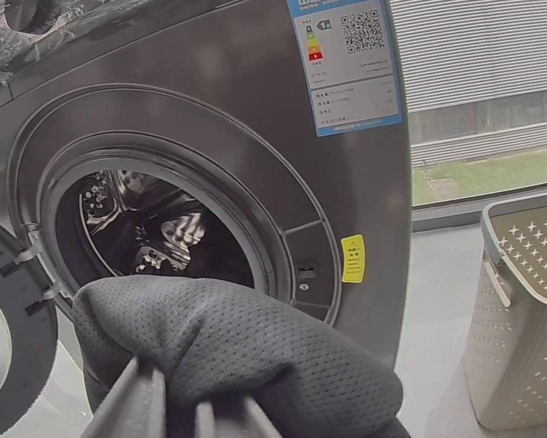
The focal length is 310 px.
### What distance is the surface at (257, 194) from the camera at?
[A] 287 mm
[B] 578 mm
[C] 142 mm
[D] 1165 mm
[A] 287 mm

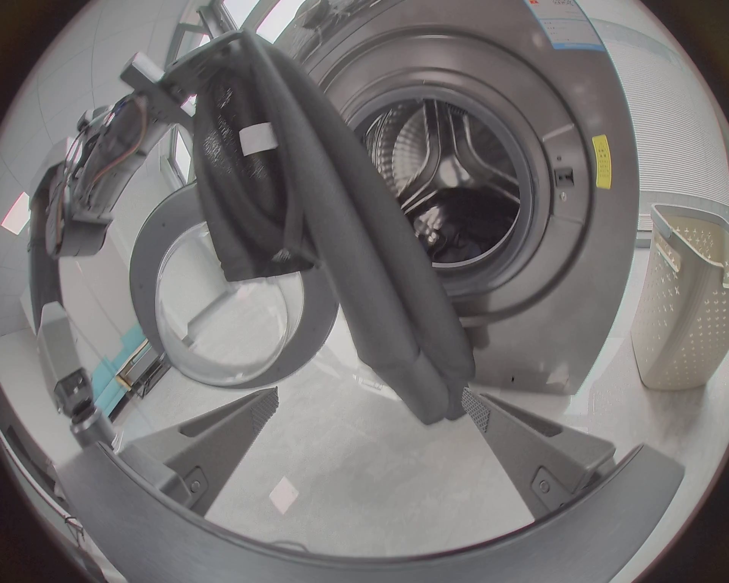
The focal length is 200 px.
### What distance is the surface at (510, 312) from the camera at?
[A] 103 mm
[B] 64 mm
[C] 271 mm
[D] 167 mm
[C] 271 mm

